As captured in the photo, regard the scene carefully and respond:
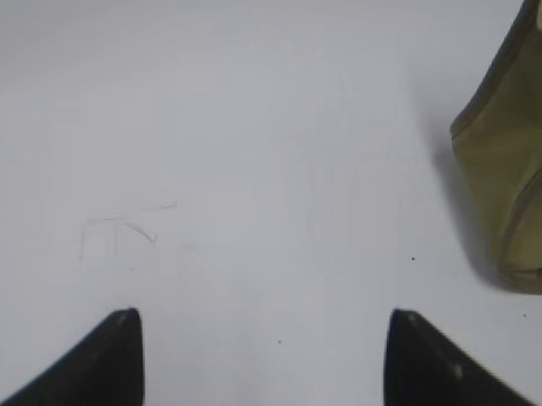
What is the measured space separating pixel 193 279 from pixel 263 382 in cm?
7.9

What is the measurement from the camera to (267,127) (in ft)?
1.482

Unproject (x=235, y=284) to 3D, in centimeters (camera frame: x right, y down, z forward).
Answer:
(-2.2, 5.1, 35.0)

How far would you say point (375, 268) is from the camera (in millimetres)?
365

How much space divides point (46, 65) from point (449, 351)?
479 millimetres

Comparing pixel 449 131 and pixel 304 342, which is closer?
pixel 304 342

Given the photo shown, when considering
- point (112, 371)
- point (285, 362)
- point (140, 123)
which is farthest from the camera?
point (140, 123)

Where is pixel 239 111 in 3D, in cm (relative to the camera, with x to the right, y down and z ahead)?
(-2.7, -7.6, 46.3)

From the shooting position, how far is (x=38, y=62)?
1.626ft

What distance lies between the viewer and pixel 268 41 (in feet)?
1.756

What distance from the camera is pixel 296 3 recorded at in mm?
586

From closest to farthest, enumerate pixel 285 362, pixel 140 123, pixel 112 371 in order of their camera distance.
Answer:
pixel 112 371
pixel 285 362
pixel 140 123

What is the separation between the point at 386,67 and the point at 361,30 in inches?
2.57

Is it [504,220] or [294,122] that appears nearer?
[504,220]

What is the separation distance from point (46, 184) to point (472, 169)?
299mm

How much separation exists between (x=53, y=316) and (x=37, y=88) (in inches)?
8.96

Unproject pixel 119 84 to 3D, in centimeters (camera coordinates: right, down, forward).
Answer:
(-13.0, -10.1, 47.9)

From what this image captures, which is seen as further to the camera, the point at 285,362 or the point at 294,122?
the point at 294,122

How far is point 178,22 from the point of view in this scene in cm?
55.2

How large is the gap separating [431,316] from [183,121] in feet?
0.790

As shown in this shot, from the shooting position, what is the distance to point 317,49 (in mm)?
530

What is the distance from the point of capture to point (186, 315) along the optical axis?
33.4cm

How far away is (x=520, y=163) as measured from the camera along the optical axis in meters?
0.344
